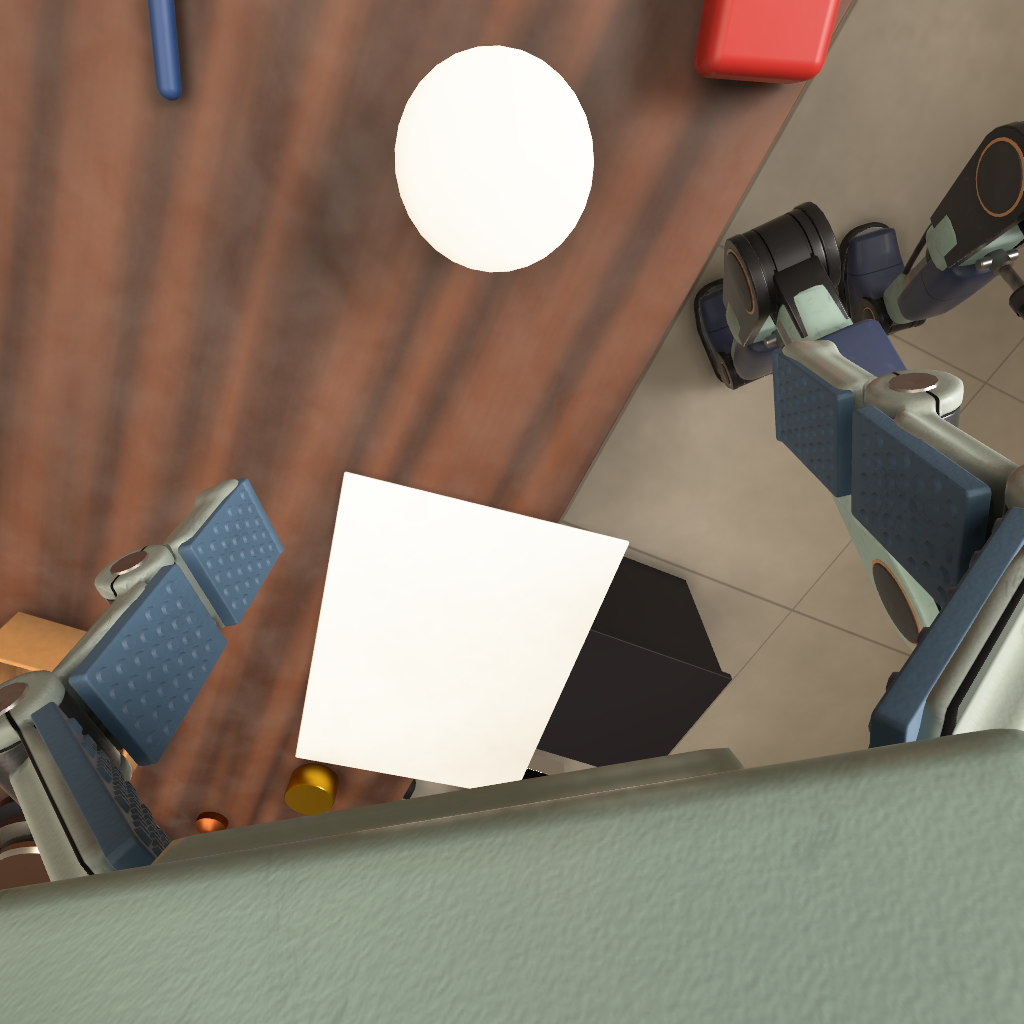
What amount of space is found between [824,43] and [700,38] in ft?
0.19

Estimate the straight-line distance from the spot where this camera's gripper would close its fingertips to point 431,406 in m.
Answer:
0.28

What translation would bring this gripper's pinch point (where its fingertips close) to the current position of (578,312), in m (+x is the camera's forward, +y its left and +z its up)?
(0.235, -0.043, 0.112)

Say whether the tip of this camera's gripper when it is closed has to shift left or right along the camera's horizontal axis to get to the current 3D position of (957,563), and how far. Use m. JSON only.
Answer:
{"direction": "right", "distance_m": 0.070}

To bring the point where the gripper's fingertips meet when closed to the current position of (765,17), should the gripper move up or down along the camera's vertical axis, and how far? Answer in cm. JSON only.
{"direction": "up", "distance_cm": 21.9}

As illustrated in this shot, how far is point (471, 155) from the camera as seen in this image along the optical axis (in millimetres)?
277

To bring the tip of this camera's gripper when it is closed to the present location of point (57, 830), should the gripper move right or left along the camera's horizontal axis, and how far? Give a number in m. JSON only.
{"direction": "left", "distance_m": 0.062}

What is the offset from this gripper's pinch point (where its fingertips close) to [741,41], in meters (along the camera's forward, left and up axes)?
(0.136, -0.111, 0.211)

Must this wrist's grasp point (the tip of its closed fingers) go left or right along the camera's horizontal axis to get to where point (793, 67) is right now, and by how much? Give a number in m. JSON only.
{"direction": "right", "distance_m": 0.139}

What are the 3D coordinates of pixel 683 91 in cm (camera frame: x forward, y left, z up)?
(34.5, -9.3, 22.8)

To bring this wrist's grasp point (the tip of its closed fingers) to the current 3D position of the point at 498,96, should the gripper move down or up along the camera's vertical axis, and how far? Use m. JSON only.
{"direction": "up", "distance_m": 0.159}

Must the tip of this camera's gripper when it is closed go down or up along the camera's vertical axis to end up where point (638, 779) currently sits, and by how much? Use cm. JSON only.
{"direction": "down", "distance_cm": 3.7}

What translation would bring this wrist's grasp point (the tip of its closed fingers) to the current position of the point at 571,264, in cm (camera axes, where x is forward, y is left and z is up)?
(22.0, -3.8, 13.7)

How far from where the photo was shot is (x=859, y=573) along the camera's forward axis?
1.43 m

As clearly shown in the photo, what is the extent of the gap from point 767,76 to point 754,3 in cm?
3.2

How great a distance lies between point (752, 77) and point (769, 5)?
29mm

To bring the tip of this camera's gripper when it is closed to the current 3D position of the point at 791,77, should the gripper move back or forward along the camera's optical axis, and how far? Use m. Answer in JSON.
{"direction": "forward", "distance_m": 0.147}

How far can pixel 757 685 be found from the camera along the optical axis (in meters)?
1.61

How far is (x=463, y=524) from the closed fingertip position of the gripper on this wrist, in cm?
31.4

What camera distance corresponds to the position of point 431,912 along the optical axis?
42 mm
